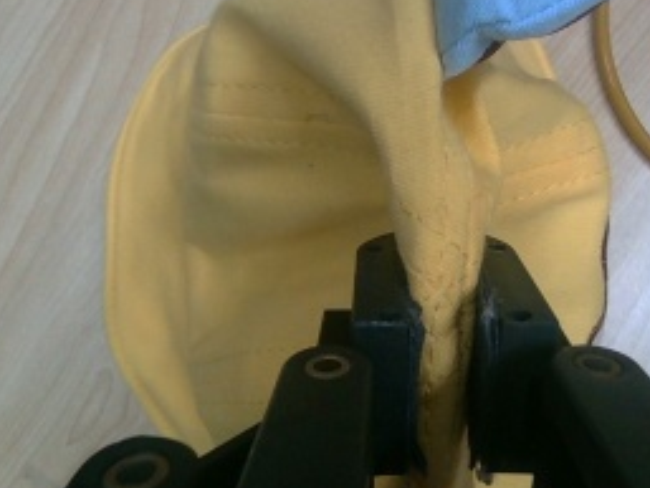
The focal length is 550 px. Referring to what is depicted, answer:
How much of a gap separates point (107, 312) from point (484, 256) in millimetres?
185

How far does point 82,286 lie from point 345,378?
20.3 centimetres

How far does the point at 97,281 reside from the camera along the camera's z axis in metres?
0.244

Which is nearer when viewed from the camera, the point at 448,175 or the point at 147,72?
the point at 448,175

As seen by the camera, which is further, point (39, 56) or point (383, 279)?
point (39, 56)

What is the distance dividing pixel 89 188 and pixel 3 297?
6.1 centimetres

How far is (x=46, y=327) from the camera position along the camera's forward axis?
24.7 centimetres

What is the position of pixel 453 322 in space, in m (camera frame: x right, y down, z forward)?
(0.021, 0.013, 0.088)

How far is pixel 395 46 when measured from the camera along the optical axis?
0.092 m

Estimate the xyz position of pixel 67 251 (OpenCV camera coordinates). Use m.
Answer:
(-0.109, 0.004, 0.246)

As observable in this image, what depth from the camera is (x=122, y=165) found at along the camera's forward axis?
0.238m

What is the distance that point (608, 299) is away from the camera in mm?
206

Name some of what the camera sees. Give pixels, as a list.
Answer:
- yellow hat (350, 150)

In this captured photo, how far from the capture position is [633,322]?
0.204 m

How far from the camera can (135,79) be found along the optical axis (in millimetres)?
243

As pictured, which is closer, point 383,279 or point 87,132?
point 383,279

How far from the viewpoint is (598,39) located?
207mm
